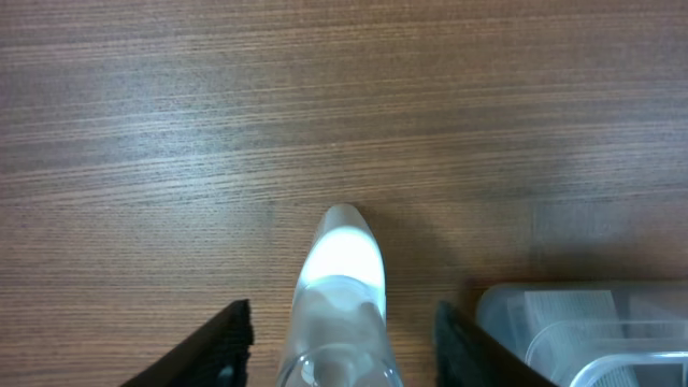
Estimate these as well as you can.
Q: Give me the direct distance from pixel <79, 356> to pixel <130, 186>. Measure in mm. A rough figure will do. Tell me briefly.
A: Best guess: 115 mm.
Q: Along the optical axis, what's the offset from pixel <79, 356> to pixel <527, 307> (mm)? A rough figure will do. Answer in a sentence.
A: My estimate is -39 mm.
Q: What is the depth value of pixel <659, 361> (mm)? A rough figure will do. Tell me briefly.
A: Depth: 122 mm.
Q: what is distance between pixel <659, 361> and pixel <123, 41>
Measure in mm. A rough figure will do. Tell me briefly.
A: Around 304 mm.
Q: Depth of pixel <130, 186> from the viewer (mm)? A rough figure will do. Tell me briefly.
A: About 217 mm.
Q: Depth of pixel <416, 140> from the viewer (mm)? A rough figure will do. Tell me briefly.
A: Maybe 216 mm.
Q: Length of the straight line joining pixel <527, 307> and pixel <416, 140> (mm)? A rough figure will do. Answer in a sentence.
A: That's roughly 112 mm.
